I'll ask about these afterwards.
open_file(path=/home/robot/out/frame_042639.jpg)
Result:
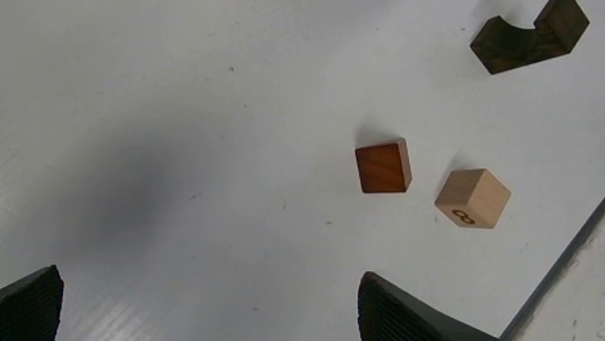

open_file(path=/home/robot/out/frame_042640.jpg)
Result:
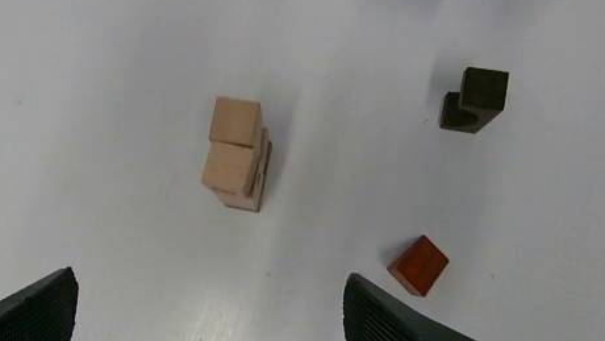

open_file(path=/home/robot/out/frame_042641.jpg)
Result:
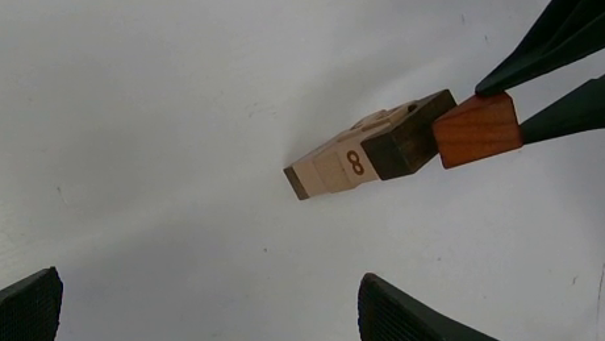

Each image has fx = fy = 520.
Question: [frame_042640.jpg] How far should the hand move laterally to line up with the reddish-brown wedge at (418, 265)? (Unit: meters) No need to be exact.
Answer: Right 0.15 m

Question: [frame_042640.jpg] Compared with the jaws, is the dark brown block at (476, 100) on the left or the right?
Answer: Right

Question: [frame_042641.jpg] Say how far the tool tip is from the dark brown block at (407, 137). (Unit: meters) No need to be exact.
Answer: 0.21 m

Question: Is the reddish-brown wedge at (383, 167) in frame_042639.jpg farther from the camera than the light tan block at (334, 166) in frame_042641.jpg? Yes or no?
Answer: No

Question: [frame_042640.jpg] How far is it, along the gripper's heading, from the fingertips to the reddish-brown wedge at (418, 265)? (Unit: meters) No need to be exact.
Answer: 0.14 m

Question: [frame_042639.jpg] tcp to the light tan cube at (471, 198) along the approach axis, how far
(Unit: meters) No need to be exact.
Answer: 0.14 m

